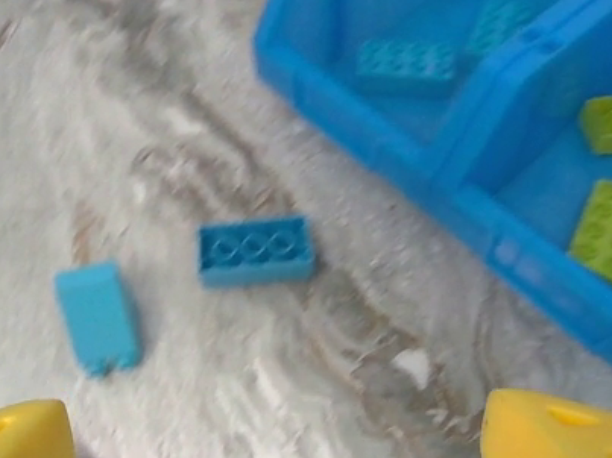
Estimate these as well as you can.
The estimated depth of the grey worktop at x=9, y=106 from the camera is 423 mm.
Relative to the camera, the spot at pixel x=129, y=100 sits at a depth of 425 mm.
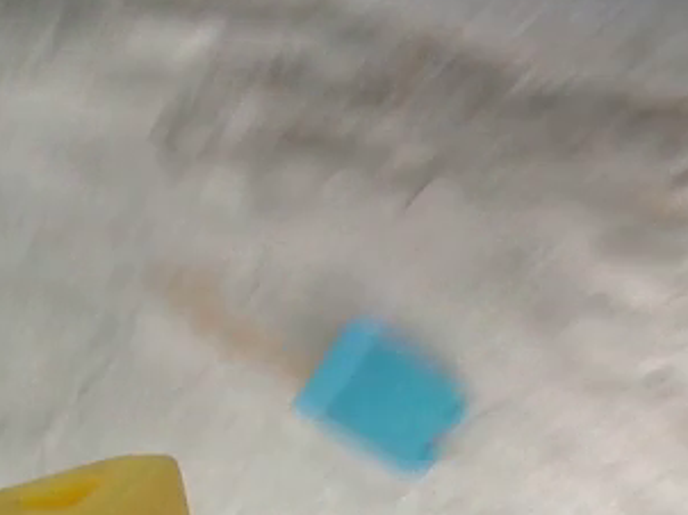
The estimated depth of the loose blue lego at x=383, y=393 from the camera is 278 mm.
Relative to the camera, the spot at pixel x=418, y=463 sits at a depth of 297 mm.
